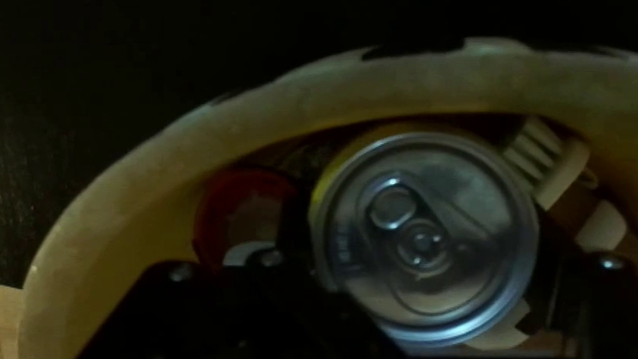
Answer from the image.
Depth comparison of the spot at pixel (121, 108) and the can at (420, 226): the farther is the spot at pixel (121, 108).
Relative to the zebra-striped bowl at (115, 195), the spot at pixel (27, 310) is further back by 32 millimetres.
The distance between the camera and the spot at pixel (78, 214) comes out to 153 millimetres.
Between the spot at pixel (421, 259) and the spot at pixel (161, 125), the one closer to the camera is the spot at pixel (421, 259).
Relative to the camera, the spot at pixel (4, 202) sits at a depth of 362 millimetres.
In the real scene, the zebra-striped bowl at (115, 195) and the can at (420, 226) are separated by 80 millimetres, point to point.
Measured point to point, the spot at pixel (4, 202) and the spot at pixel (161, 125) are 133 millimetres apart.
